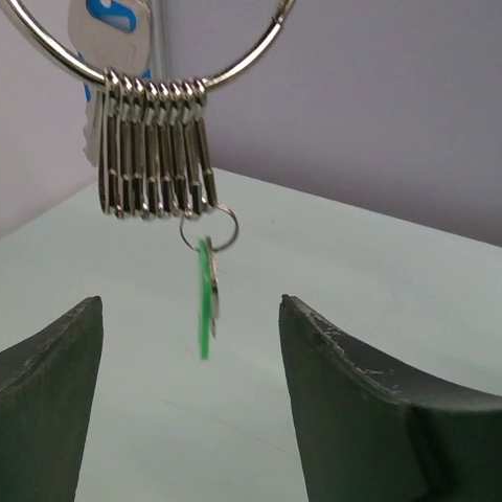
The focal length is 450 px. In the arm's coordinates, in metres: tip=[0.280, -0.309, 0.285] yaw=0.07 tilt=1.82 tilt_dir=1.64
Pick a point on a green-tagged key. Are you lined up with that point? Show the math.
Green-tagged key: at (204, 339)
Going straight down, the gripper lands at: (191, 309)
Gap right in the image ~ -0.002 m
Gap up in the image ~ 0.228 m (measured parallel to the ground, though from here the point appears below the landing spot)
Image right, in the arm's axes = (cos(yaw), sin(yaw)) = (cos(0.07), sin(0.07)) = (0.998, 0.070)
Image up, in the arm's axes = (-sin(yaw), cos(yaw)) = (-0.070, 0.998)
Move = gap right * image right + gap up * image up = -0.002 * (0.998, 0.070) + 0.228 * (-0.070, 0.998) = (-0.018, 0.227) m
Target = tip + move = (0.280, -0.309) + (-0.018, 0.227) = (0.262, -0.082) m
Distance to move = sqrt((-0.018)**2 + 0.227**2) = 0.228 m
Lined up (within 0.02 m)? 0.228 >= 0.02, so no
